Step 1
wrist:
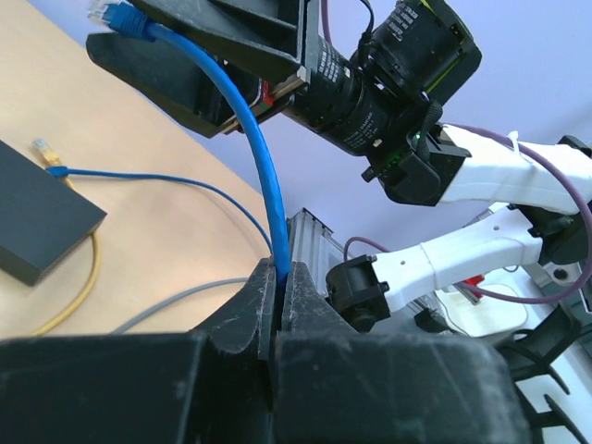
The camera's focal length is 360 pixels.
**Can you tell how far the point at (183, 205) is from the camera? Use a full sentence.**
From where the picture was taken, the point at (183, 205) is about 20.8 inches away.

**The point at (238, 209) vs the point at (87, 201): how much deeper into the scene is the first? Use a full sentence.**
Along the optical axis, the point at (238, 209) is offset behind the point at (87, 201) by 10.1 inches.

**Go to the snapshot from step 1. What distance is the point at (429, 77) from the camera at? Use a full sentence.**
The picture puts the point at (429, 77) at a depth of 10.1 inches.

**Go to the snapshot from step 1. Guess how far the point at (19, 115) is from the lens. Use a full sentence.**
The point at (19, 115) appears at a camera distance of 16.4 inches.

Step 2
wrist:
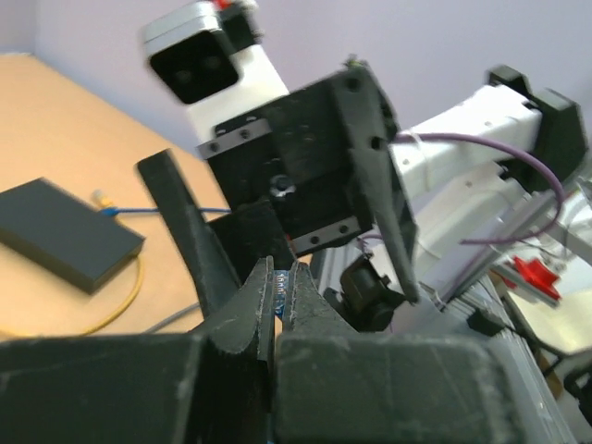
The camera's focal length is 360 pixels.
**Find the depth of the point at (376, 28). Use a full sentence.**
The z-distance from the camera to the point at (376, 28) is 24.9 inches.

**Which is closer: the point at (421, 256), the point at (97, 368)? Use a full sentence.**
Between the point at (97, 368) and the point at (421, 256), the nearer to the camera turns out to be the point at (97, 368).

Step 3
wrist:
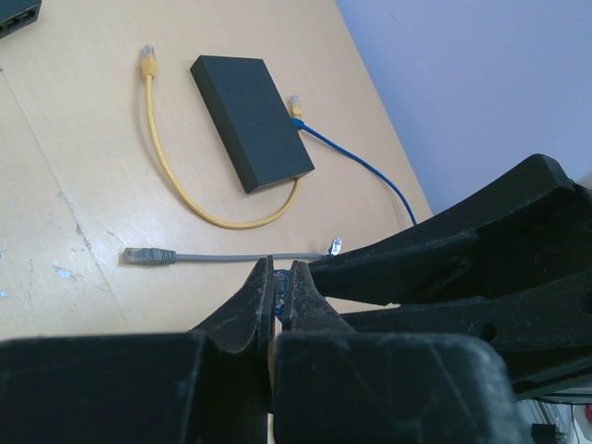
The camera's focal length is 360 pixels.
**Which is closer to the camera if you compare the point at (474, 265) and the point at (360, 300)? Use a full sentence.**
The point at (474, 265) and the point at (360, 300) differ in depth, and the closer of them is the point at (474, 265).

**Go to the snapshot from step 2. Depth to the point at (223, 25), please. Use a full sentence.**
The point at (223, 25) lies at roughly 7.5 inches from the camera.

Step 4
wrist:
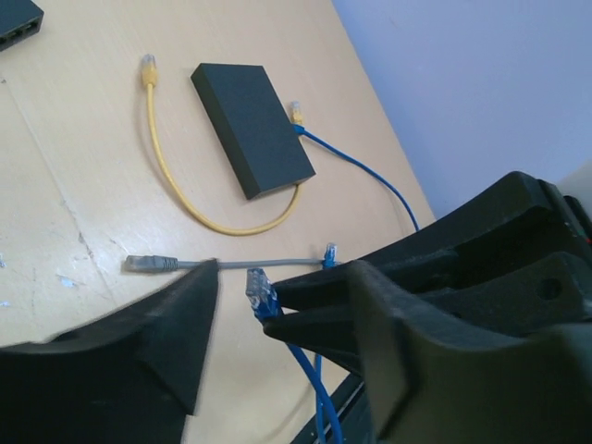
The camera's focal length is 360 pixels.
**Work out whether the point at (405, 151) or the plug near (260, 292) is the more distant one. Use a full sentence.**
Between the plug near (260, 292) and the point at (405, 151), the one that lies farther from the camera is the point at (405, 151).

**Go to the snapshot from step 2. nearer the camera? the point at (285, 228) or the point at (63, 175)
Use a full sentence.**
Between the point at (285, 228) and the point at (63, 175), the lens is nearest to the point at (285, 228).

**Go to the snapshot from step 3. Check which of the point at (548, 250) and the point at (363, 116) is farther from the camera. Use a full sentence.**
When the point at (548, 250) and the point at (363, 116) are compared by camera distance, the farther is the point at (363, 116).

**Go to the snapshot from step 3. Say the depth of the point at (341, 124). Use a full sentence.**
Seen from the camera, the point at (341, 124) lies at a depth of 23.3 inches.

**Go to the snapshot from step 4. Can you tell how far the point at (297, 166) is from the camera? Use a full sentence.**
From the look of it, the point at (297, 166) is 17.4 inches from the camera.

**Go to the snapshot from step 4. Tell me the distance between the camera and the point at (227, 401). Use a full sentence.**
Relative to the camera, the point at (227, 401) sits at a depth of 12.8 inches.

